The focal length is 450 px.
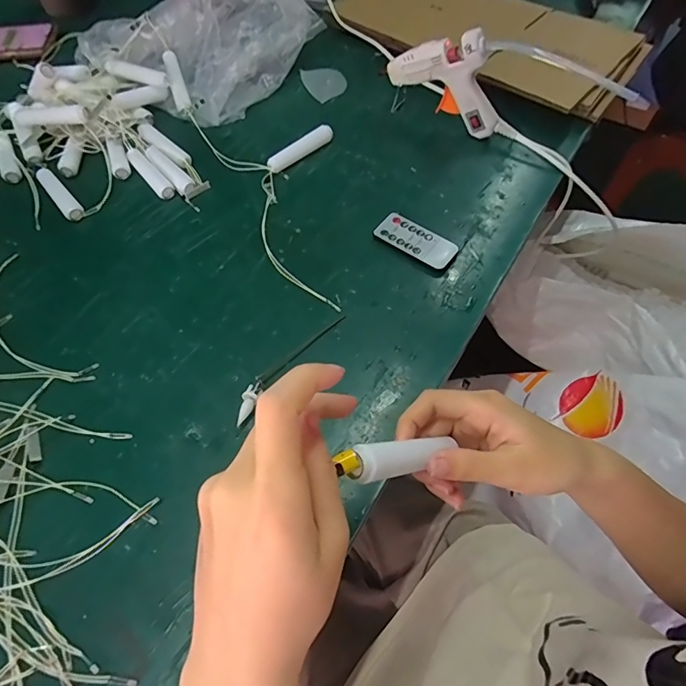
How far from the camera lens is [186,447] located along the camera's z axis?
0.365 m

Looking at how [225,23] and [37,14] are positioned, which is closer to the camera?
[225,23]

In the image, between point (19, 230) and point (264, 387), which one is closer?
point (264, 387)

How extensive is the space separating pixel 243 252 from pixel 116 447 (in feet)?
0.725

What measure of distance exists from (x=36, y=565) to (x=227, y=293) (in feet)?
0.866

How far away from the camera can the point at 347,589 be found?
594mm

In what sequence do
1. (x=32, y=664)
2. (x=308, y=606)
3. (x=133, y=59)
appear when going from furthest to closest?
(x=133, y=59) → (x=32, y=664) → (x=308, y=606)

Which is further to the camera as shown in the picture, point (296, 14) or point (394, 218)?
point (296, 14)

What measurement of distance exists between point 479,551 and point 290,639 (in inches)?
15.60

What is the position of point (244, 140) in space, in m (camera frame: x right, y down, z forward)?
(-0.124, -0.255, 0.567)

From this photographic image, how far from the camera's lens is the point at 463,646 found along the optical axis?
0.457 metres

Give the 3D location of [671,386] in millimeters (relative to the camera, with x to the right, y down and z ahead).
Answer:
(395, 52, 540)

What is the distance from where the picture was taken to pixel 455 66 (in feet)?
1.644

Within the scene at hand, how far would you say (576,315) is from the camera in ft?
2.201

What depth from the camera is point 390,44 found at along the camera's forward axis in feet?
2.084

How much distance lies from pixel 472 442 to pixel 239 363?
21.5 cm

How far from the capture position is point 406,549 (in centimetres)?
58.1

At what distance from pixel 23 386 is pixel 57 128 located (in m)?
0.351

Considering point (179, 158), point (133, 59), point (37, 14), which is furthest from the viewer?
point (37, 14)

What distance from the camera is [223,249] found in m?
0.472

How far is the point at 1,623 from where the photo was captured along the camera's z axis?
30.6 cm

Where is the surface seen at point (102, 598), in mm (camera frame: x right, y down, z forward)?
(-168, 179, 314)

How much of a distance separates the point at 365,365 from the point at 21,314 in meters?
0.339
